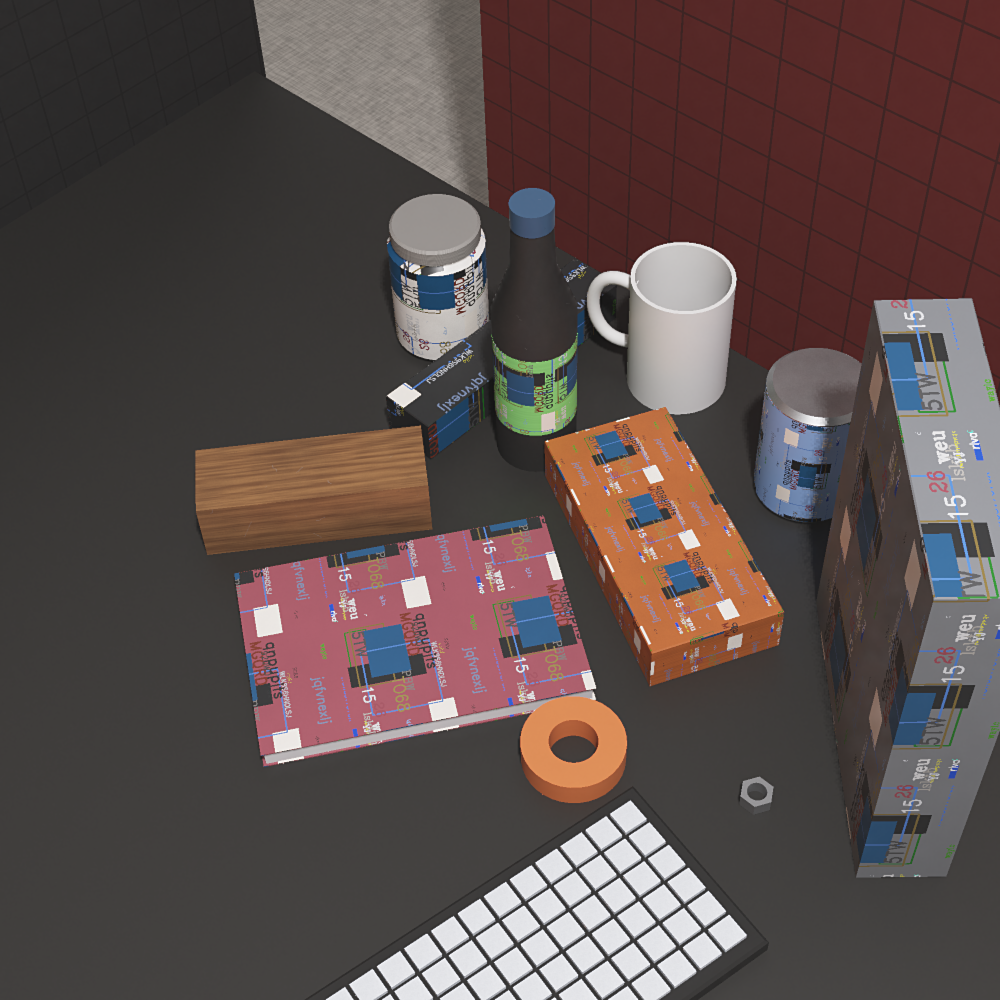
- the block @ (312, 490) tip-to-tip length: 162 millimeters.
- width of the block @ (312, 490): 74 millimeters.
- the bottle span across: 58 millimeters.
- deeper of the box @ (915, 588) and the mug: The mug.
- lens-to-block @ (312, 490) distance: 1178 millimeters.
